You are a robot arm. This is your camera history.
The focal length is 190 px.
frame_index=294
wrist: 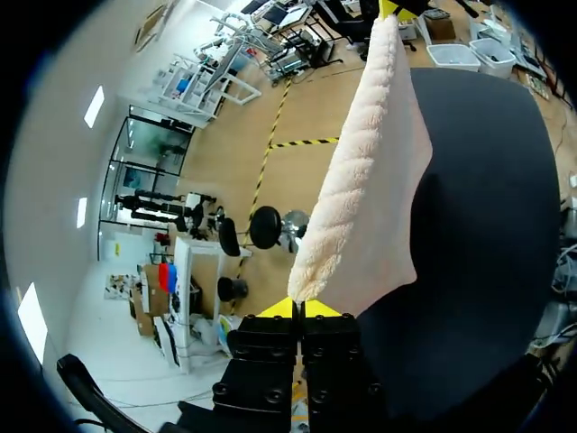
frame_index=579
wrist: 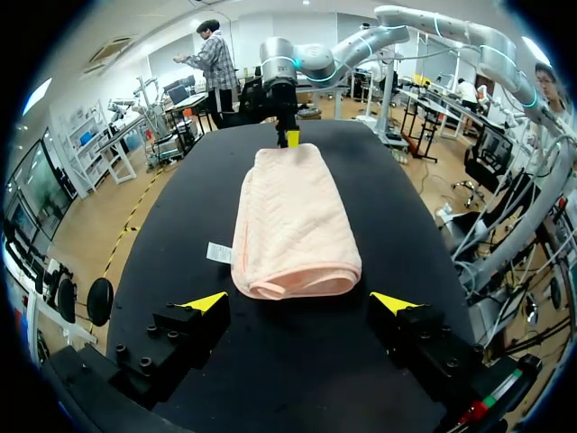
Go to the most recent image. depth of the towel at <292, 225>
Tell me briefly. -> It's 0.28 m away.
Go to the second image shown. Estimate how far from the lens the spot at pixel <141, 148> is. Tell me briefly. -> About 2.62 m.
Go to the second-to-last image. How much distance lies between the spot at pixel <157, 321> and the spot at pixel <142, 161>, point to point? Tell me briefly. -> approx 3.43 m
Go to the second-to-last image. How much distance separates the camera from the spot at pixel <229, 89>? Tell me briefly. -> I'd estimate 2.92 m.
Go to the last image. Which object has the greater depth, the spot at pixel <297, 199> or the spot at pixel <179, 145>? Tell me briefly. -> That would be the spot at pixel <179, 145>.
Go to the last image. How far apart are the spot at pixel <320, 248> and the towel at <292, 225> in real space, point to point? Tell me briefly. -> Straight line: 0.06 m.
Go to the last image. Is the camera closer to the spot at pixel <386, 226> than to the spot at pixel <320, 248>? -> No
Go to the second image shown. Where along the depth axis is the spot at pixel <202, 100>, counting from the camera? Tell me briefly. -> About 1.54 m from the camera.
